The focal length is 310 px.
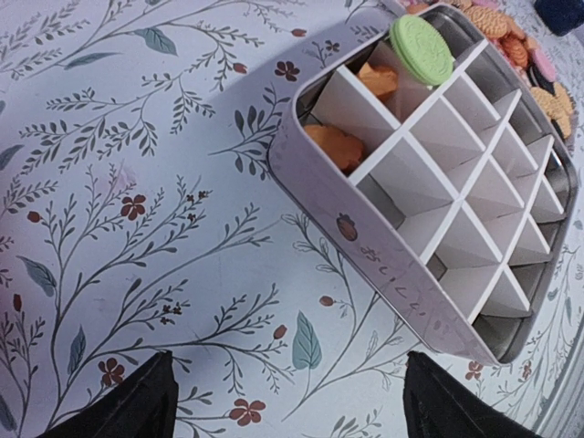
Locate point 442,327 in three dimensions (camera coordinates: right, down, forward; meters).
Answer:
(0.079, 0.058, 0.140)

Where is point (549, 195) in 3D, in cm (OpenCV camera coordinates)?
(18.5, -1.3, 16.7)

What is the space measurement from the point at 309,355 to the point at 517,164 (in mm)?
186

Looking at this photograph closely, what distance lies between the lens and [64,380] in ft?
0.404

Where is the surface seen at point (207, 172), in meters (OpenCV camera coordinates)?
(-0.045, -0.023, 0.165)

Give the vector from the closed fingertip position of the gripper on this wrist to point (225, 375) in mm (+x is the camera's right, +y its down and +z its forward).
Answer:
(-34, 33, 53)

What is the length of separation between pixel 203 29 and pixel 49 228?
0.160 metres

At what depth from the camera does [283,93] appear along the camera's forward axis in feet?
0.609

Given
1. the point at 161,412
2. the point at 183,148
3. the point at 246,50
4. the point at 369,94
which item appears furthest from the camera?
the point at 246,50

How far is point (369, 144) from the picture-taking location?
0.159 meters

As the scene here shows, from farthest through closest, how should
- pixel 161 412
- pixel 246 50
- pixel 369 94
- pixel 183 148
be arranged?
pixel 246 50 → pixel 183 148 → pixel 369 94 → pixel 161 412

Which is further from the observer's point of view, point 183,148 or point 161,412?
point 183,148

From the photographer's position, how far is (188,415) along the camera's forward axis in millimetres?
137

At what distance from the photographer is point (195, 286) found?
0.499ft

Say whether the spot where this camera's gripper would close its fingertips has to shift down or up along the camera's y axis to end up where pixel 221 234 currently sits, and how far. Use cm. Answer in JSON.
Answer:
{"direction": "up", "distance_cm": 4.1}

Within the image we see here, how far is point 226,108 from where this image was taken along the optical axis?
0.574 feet

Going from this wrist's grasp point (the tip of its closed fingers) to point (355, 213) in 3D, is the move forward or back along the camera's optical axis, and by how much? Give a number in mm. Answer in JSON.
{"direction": "forward", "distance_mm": 38}

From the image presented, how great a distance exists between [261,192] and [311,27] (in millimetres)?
135

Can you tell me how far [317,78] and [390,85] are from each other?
5.6cm

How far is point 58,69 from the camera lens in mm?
153

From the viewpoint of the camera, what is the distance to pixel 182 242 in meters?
0.155

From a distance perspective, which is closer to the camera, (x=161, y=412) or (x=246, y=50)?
(x=161, y=412)

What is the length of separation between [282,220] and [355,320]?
0.071m

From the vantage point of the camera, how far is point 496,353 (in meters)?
0.136

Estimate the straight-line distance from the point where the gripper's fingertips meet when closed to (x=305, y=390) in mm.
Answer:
76

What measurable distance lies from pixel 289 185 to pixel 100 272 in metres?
0.112
